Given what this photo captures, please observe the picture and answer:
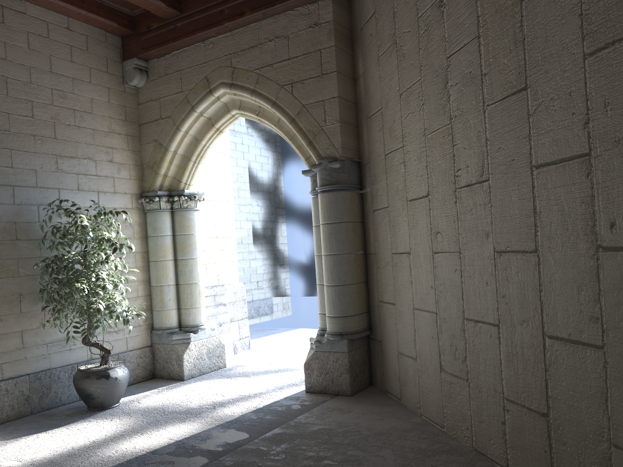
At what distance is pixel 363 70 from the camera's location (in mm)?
3999

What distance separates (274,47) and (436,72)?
174cm

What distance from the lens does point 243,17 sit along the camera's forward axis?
4193 millimetres

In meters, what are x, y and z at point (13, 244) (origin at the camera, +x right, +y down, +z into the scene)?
(-2.21, -0.11, 3.99)

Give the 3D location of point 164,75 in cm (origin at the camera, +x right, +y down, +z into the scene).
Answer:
(-132, -165, 485)

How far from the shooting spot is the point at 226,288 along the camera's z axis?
596 cm

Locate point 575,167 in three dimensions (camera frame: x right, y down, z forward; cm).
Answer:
(96, -33, 195)

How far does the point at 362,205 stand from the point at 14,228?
262 cm

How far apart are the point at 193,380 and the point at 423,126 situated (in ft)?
10.1

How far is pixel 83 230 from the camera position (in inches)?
164

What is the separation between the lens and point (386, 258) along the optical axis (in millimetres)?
3795

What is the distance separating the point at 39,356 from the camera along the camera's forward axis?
4125 mm

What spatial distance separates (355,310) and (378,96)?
1.54 m

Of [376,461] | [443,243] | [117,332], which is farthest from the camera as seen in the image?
[117,332]

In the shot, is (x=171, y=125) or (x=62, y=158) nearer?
(x=62, y=158)

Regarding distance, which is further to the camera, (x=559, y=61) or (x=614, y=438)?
(x=559, y=61)

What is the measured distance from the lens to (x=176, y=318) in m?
5.04

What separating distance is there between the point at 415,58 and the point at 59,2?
9.59 feet

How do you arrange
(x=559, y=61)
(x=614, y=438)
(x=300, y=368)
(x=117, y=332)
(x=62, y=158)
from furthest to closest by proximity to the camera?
(x=300, y=368)
(x=117, y=332)
(x=62, y=158)
(x=559, y=61)
(x=614, y=438)

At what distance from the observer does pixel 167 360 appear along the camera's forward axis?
494 centimetres

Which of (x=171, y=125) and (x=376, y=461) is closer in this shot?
(x=376, y=461)

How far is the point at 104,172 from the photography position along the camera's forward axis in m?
4.71

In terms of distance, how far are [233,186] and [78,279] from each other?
18.5ft
